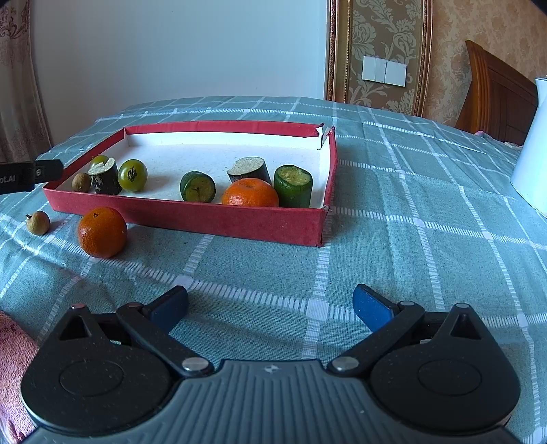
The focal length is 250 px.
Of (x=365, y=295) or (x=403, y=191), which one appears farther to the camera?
(x=403, y=191)

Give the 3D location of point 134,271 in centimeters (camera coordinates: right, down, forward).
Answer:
(-10.1, 3.2, 16.8)

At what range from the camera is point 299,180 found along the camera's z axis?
8.14 inches

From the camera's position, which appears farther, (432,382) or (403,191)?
(403,191)

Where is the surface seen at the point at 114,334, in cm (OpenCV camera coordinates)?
(-5.8, 3.9, 7.5)

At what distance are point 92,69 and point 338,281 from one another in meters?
1.120

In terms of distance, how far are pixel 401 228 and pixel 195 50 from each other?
2.870 feet

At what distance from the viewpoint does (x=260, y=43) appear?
0.694 meters

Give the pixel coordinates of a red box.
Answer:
(211, 218)

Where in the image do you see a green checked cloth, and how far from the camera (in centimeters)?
(410, 212), 22.3 centimeters

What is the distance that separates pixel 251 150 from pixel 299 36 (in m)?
0.661

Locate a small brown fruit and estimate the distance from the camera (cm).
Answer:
(81, 181), 23.8 cm

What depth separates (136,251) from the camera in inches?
7.23

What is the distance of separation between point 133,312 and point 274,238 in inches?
4.83

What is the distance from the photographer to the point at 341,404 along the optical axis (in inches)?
1.67

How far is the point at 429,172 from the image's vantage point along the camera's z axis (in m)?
0.294

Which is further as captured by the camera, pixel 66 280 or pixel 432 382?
pixel 66 280

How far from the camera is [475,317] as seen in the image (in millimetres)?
64

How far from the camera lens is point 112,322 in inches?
2.97

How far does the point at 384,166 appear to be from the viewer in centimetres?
30.0
